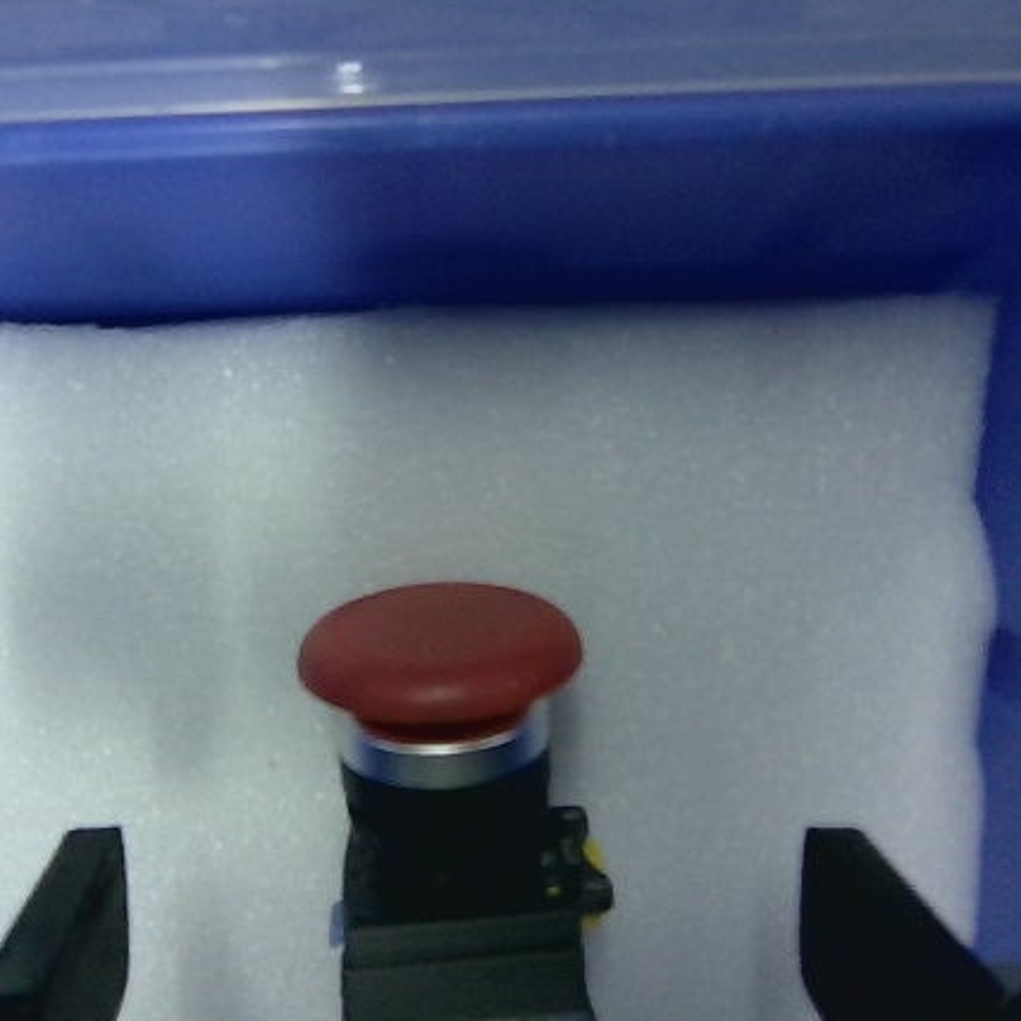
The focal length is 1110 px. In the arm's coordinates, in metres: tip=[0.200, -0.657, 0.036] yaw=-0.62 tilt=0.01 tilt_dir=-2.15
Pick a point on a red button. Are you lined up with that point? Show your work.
Red button: at (442, 666)
Where the gripper would land: (473, 849)
Offset right in the image: about -0.005 m
Offset up in the image: about 0.032 m
Image right, in the arm's axes = (cos(yaw), sin(yaw)) = (cos(-0.62), sin(-0.62)) = (0.814, -0.581)
Image up, in the arm's axes = (-sin(yaw), cos(yaw)) = (0.581, 0.814)
Move = offset right * image right + offset up * image up = -0.005 * (0.814, -0.581) + 0.032 * (0.581, 0.814) = (0.015, 0.029) m
Target = tip + move = (0.200, -0.657) + (0.015, 0.029) = (0.215, -0.628) m
Distance to move = sqrt(0.015^2 + 0.029^2) = 0.033 m
Lined up (within 0.02 m)? 0.033 >= 0.02, so no
